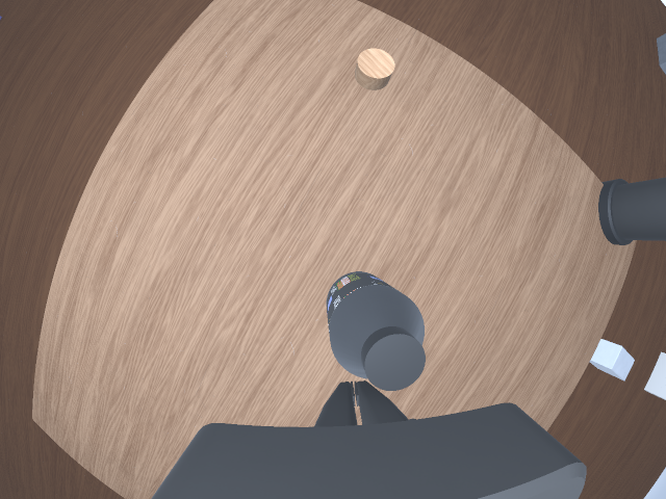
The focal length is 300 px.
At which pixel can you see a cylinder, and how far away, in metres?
(374,69), 0.248 metres

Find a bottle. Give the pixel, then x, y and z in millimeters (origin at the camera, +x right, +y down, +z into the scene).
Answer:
(378,316), at (24, 36, 158)

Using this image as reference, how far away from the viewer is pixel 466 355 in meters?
0.285

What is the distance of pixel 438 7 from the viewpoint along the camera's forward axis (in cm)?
98.5

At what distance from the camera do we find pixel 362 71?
247 mm

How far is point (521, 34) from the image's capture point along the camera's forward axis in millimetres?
1005

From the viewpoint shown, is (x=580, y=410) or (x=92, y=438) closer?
(x=92, y=438)

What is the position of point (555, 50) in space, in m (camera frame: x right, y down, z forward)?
(1.123, -1.007, 1.015)

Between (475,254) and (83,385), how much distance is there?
48.7 centimetres

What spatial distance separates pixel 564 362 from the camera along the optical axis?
29.3cm

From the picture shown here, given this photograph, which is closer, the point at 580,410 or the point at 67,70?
the point at 67,70

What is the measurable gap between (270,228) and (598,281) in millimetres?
412

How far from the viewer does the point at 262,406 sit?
0.911 ft

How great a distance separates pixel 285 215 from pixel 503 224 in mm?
220

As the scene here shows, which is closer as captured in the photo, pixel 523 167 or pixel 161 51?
pixel 523 167

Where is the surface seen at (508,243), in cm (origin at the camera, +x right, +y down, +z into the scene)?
(18.4, -0.6, 28.4)

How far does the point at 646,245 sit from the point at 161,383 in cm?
212.8

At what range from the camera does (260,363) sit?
0.276 m

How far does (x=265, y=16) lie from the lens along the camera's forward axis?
0.870 feet
